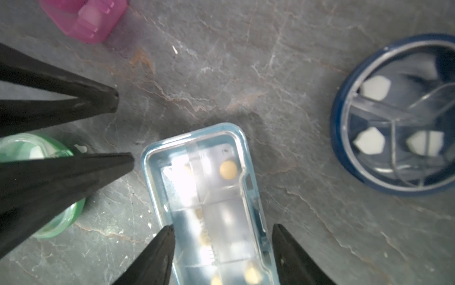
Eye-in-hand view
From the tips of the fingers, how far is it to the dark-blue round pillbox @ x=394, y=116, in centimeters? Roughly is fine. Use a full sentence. Distance from the claw tips to the dark-blue round pillbox @ x=394, y=116 is estimated at 11 cm.
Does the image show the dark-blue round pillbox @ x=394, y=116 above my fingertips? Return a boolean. True.
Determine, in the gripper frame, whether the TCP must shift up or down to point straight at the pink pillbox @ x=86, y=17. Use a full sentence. In the gripper's own frame, pointing straight at the pink pillbox @ x=86, y=17 requires the gripper to move up.
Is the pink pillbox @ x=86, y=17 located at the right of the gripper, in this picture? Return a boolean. False
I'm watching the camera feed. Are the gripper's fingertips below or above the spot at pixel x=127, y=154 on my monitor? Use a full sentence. The gripper's fingertips appear below the spot at pixel x=127, y=154 in the 2D image.
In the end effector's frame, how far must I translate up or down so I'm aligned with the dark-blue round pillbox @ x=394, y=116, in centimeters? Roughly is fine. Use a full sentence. In the gripper frame, the vertical correction needed to align with the dark-blue round pillbox @ x=394, y=116 is 6 cm up.
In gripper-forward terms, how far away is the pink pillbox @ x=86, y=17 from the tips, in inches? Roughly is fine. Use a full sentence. Projected onto the approach axis, the distance from the fingertips to the pink pillbox @ x=86, y=17 comes to 2 in.
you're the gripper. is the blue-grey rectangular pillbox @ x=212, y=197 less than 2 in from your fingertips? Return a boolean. True
